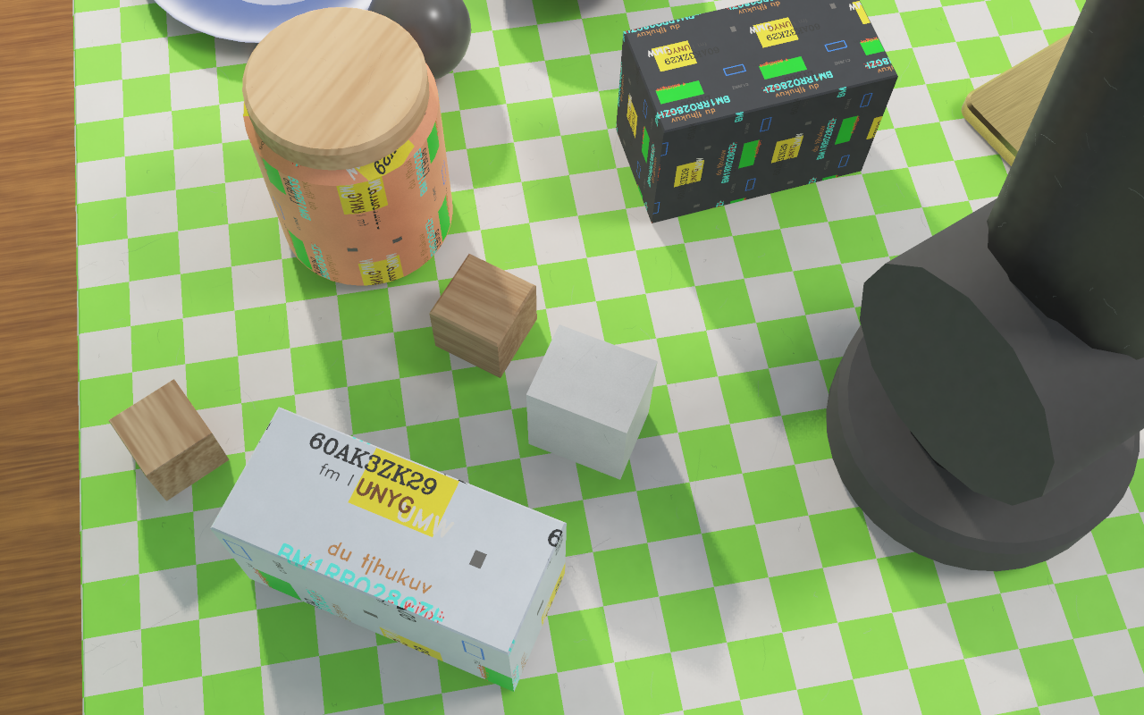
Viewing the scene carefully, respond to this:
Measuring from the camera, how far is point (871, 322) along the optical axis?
519mm

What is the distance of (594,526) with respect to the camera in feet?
1.943

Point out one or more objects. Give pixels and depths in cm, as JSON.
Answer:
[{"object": "jar", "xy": [349, 144], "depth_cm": 54.2}]

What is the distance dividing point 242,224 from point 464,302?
0.142 metres

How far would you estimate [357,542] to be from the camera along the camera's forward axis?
1.670 feet

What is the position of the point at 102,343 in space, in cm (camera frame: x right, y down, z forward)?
(-23.4, -0.7, 63.0)

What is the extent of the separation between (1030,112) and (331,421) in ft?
1.334

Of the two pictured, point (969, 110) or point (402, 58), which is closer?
point (402, 58)

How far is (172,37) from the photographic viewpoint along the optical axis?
28.05 inches

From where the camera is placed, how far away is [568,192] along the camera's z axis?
67.2 centimetres

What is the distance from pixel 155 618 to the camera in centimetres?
57.1

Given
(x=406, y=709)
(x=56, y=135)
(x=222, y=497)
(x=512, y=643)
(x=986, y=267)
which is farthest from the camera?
(x=56, y=135)

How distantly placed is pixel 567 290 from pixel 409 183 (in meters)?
0.109

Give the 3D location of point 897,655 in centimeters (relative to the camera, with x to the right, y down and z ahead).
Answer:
(14.7, 13.4, 56.8)

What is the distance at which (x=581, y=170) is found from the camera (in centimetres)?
67.8

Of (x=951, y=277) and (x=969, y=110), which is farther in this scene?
(x=969, y=110)

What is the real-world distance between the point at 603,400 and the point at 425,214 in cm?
13.4

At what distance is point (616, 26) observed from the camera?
2.363 feet
